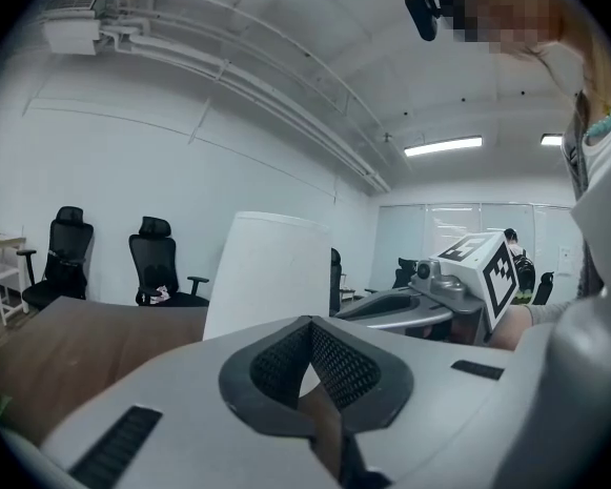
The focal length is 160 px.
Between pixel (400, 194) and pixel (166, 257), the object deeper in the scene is pixel (400, 194).
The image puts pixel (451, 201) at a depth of 2.39 m.
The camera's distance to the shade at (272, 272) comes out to 0.13 m.
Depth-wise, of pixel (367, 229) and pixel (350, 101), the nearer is pixel (350, 101).
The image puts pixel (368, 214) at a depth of 3.73 m.
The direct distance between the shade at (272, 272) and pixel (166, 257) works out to 1.81 m.
